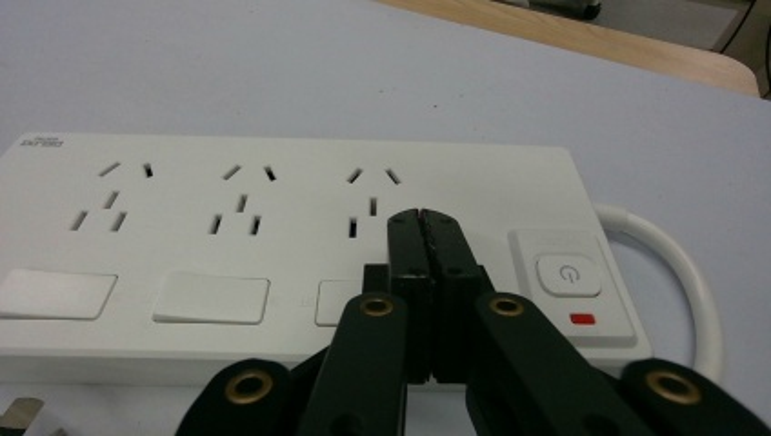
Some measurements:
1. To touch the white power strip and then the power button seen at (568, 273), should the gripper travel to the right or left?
right
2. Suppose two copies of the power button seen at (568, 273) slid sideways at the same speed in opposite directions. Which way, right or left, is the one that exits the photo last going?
left
